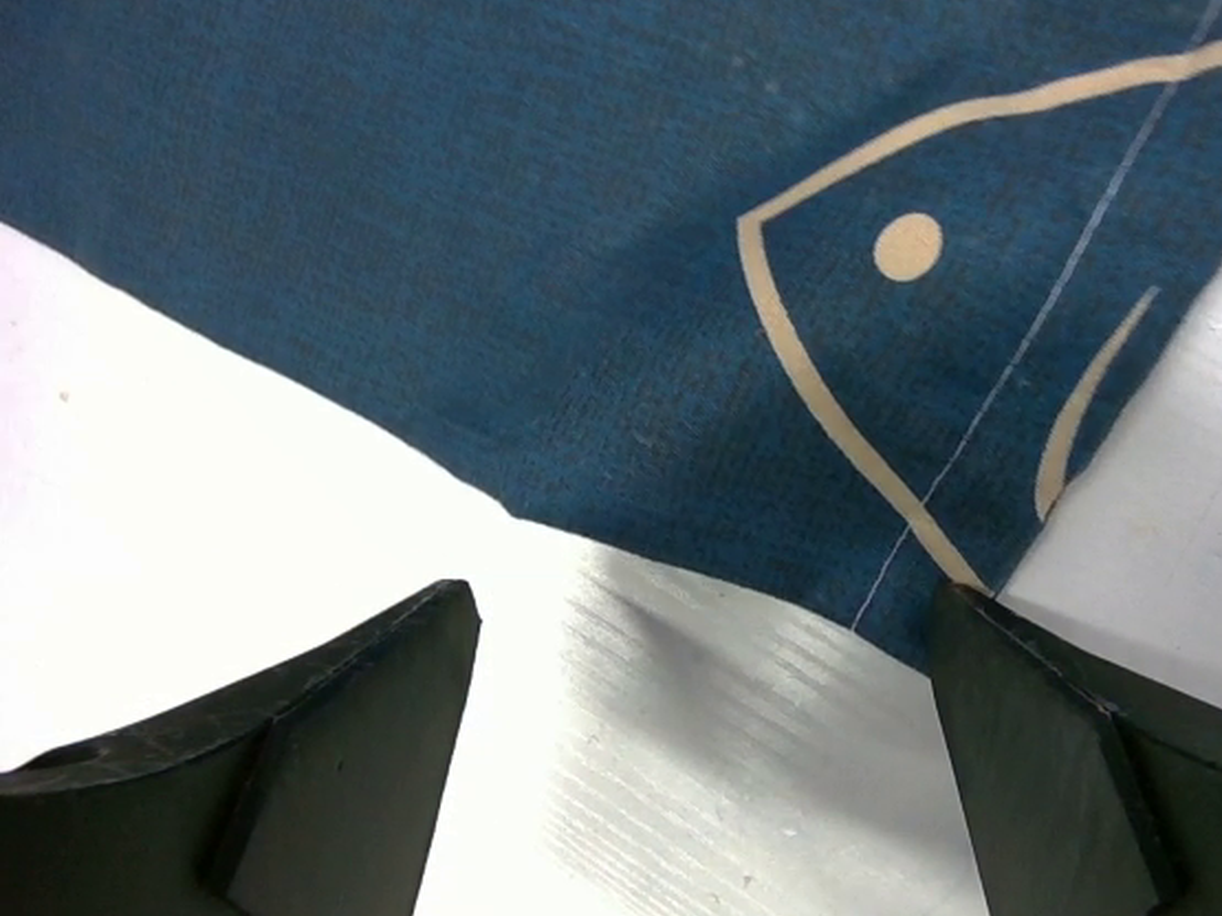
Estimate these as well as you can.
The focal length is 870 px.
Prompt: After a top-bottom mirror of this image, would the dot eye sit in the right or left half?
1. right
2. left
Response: 1.

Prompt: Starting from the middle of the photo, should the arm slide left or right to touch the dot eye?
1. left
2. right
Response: 2.

